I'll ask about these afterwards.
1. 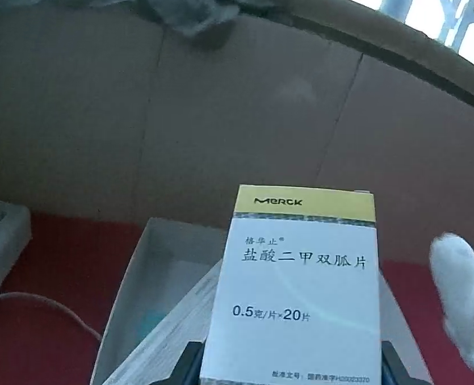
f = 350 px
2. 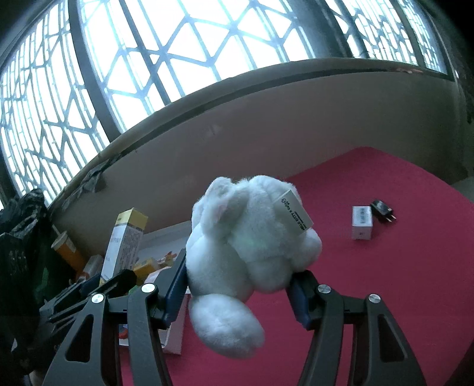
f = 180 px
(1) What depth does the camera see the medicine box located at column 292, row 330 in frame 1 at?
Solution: Approximately 99 mm.
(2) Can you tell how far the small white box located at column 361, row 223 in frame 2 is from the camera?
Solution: Approximately 233 mm.
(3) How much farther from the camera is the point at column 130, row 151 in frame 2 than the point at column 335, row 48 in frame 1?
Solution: 101 mm.
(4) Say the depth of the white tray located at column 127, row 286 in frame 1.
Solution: Approximately 266 mm.
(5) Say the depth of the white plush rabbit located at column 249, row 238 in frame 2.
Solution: Approximately 85 mm.
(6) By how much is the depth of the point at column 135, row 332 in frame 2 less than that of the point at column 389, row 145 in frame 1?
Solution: 342 mm.
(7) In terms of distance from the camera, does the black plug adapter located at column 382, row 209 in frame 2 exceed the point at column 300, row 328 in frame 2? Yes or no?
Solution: Yes.
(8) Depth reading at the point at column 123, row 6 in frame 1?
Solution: Approximately 287 mm.
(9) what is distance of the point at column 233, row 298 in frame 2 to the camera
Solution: Approximately 86 mm.
